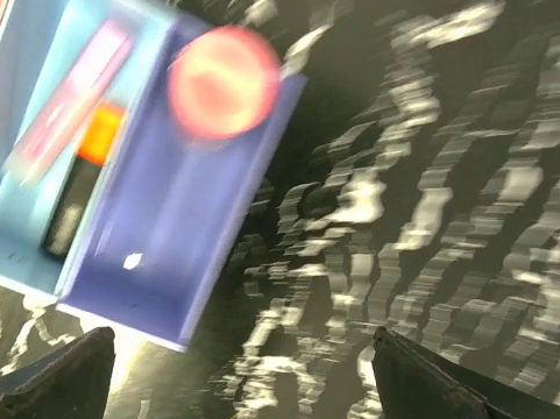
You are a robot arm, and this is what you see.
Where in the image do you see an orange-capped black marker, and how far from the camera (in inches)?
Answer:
(78,187), 12.2 inches
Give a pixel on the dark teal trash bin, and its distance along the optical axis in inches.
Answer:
not visible
